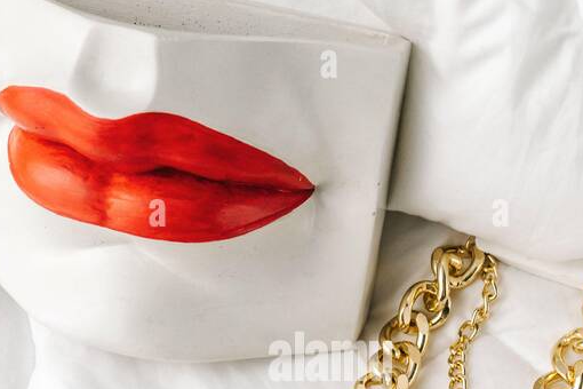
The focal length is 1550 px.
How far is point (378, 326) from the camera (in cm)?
60.2
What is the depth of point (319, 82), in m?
0.510
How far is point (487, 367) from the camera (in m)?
0.583
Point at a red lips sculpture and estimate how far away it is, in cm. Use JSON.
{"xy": [143, 172], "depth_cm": 52.3}
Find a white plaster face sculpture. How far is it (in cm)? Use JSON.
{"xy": [161, 155], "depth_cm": 51.6}
